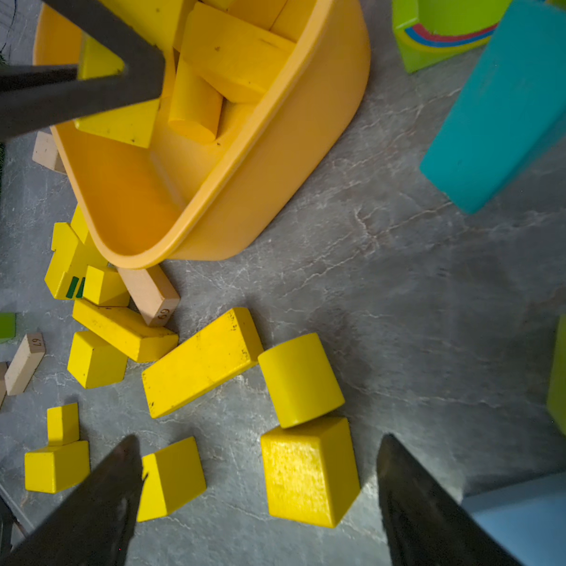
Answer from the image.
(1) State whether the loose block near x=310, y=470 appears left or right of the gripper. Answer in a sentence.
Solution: Compared with the jaws, the loose block near x=310, y=470 is off to the right.
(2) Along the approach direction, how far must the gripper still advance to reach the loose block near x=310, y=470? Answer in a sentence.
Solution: The gripper's remaining advance to be level with the loose block near x=310, y=470 is 16 millimeters.
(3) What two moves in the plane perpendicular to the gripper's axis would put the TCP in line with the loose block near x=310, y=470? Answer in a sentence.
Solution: The sideways and vertical offset from the gripper's axis to the loose block near x=310, y=470 is 21 millimeters to the right and 30 millimeters down.
